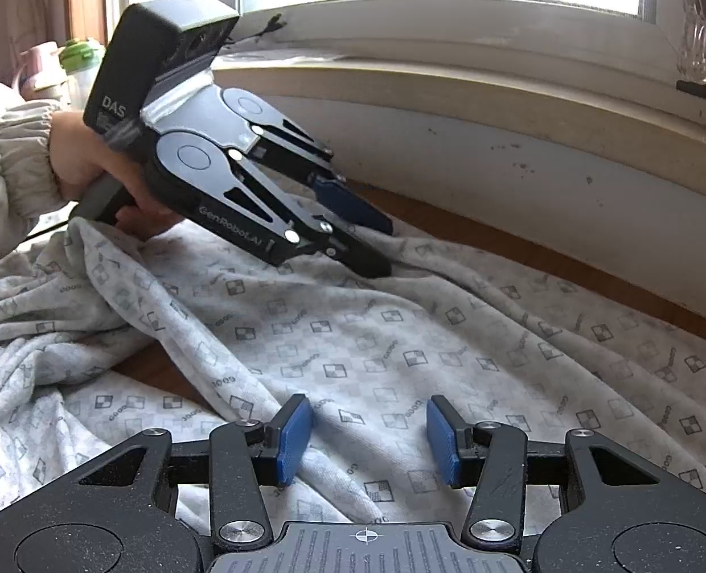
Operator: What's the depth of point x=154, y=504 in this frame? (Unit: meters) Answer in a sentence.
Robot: The camera sees point x=154, y=504 at a depth of 0.060 meters.
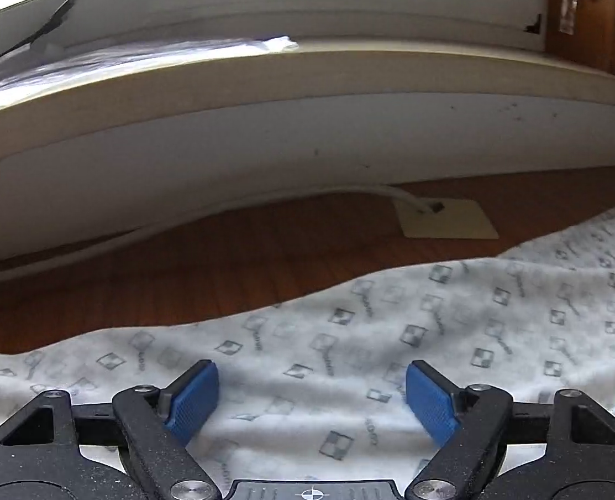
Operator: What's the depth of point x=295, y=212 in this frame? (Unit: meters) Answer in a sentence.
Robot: The camera sees point x=295, y=212 at a depth of 0.282 meters.
